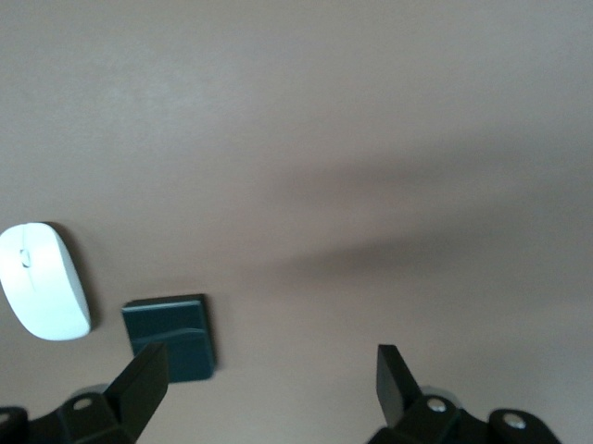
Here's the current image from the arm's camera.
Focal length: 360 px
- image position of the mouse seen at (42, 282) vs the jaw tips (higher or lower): higher
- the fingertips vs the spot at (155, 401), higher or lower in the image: higher
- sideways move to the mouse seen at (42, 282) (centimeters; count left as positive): +20.7
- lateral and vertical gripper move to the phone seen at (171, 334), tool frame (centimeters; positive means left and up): [+10.3, -6.0]
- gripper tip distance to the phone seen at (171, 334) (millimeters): 197
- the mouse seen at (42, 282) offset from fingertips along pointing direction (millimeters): 142
